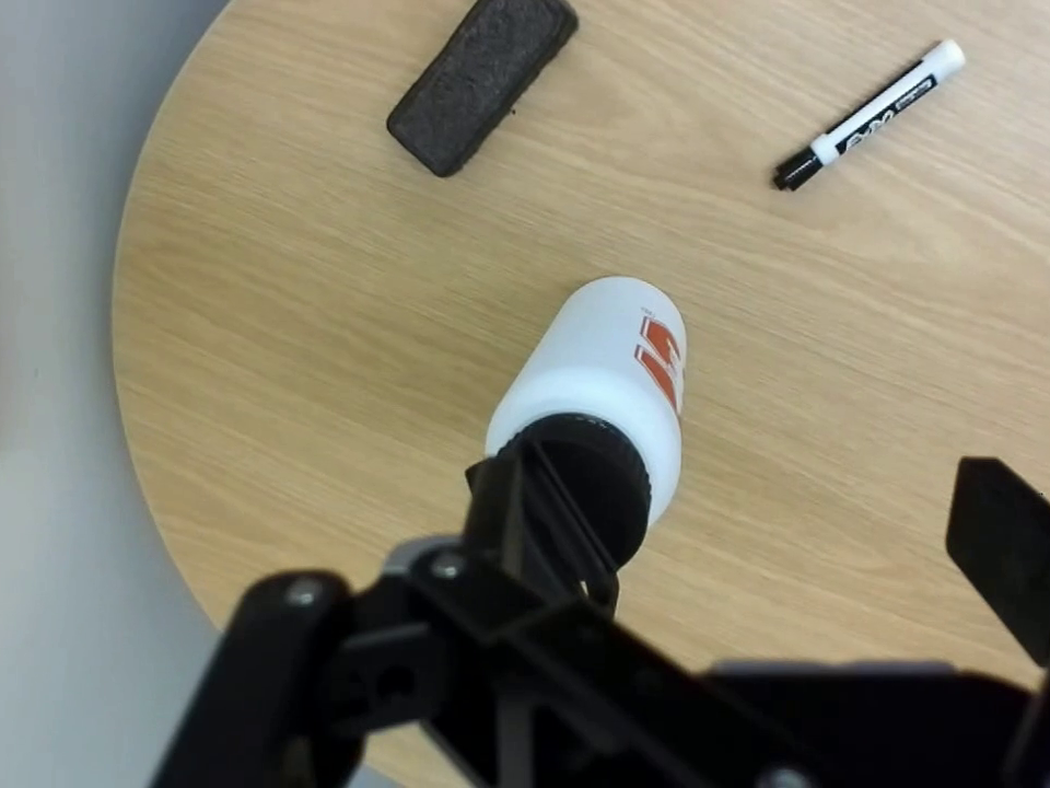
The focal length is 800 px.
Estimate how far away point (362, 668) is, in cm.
11.1
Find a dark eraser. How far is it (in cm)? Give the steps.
Pixel: (511, 36)
Opposite edges: (446, 43), (514, 100)
Apparent span = √((514 - 446)² + (100 - 43)²) = 89 px
Real span ≈ 5.0 cm
Distance = focal length · real span / apparent span = 800 · 5.0 / 89 = 44.9 cm
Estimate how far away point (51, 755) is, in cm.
66.5
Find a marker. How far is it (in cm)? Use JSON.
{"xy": [943, 61], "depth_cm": 44.8}
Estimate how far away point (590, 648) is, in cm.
9.0
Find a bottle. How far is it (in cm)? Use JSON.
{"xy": [593, 401], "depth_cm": 33.9}
